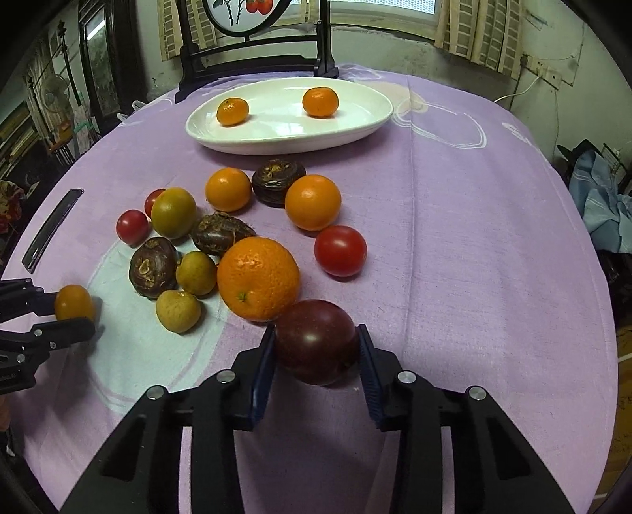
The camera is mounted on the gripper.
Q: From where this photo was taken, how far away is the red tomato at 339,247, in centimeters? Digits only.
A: 13.2
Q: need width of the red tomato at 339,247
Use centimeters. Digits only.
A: 3.0
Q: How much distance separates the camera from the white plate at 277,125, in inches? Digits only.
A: 9.9
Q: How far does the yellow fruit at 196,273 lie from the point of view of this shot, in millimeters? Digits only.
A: 126
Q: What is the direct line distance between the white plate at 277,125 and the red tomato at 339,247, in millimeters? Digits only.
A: 207
